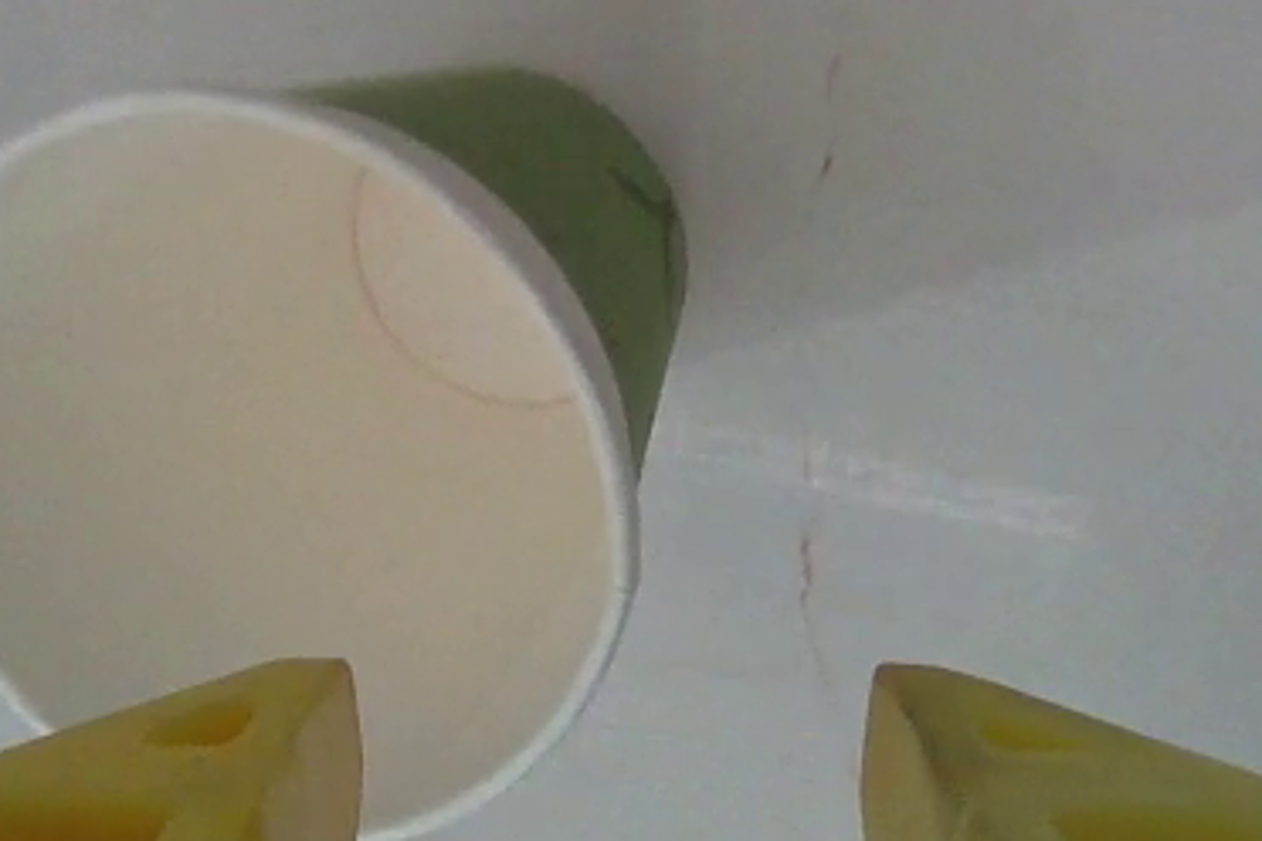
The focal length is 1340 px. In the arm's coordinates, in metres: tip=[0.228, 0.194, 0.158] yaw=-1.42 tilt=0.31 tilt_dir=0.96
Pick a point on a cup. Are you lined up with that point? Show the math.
Cup: pixel (256, 378)
Where the gripper would land: (800, 240)
Offset right in the picture ≈ -0.078 m
Offset up in the picture ≈ -0.014 m
Picture right, in the arm's axes = (cos(yaw), sin(yaw)) = (cos(-1.42), sin(-1.42)) = (0.150, -0.989)
Picture up, in the arm's axes = (-sin(yaw), cos(yaw)) = (0.989, 0.150)
Move = offset right * picture right + offset up * picture up = -0.078 * (0.150, -0.989) + (-0.014) * (0.989, 0.150) = (-0.026, 0.075) m
Target = tip + move = (0.228, 0.194) + (-0.026, 0.075) = (0.202, 0.269) m
Distance to move = sqrt((-0.026)^2 + 0.075^2) = 0.079 m
Lined up (within 0.02 m)? 0.079 >= 0.02, so no
